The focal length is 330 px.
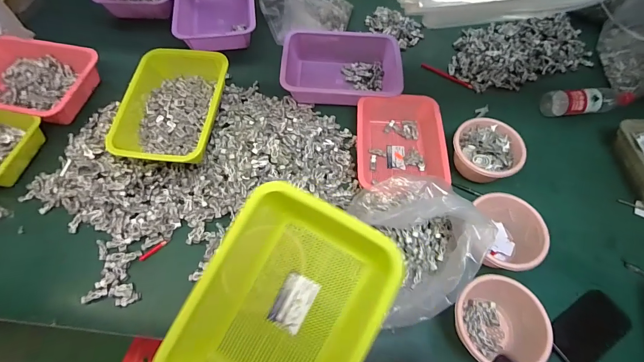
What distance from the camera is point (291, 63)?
88.0cm

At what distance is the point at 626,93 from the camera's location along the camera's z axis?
0.82 m

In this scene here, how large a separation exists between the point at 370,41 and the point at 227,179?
0.54 meters

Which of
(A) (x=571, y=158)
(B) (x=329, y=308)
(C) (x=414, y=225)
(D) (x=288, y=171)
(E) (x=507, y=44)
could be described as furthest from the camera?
(E) (x=507, y=44)

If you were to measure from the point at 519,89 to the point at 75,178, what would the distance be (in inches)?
43.35

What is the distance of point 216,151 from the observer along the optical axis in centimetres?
70.6

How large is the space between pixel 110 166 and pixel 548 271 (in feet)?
3.10

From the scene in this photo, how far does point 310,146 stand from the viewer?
0.71 meters

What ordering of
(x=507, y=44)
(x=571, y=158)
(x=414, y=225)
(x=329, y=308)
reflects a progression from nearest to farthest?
1. (x=329, y=308)
2. (x=414, y=225)
3. (x=571, y=158)
4. (x=507, y=44)

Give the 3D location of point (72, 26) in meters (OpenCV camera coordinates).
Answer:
(-0.798, -0.494, 1.067)

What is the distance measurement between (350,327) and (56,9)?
1289 mm

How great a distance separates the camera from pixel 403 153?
0.80 meters

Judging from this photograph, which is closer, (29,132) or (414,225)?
(414,225)

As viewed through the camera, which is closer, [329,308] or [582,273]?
[329,308]

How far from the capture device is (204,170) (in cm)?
73.1

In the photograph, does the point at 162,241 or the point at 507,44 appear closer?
the point at 162,241

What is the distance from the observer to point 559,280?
0.67m

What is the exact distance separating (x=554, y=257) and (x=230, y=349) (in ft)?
2.15

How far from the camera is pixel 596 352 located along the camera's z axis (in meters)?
0.59

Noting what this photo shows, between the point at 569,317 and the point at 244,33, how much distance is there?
1.00 m

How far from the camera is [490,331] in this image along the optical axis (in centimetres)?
60.4

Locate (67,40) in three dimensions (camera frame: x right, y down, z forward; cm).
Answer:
(-81.1, -45.0, 106.7)

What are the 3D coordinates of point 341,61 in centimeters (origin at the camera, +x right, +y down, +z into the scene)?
(5.5, -33.4, 92.3)
